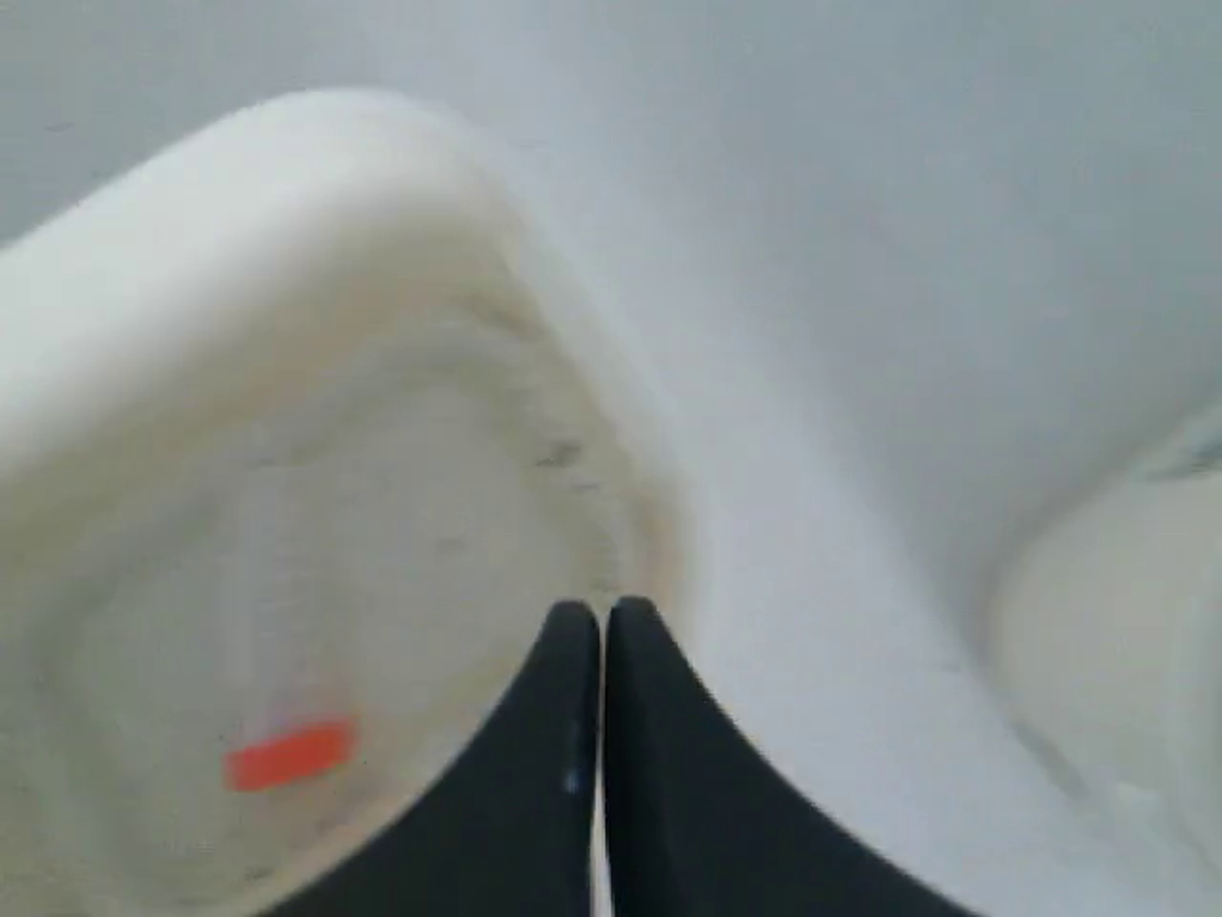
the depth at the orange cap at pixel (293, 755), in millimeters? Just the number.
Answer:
326
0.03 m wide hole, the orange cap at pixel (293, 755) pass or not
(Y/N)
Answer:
Y.
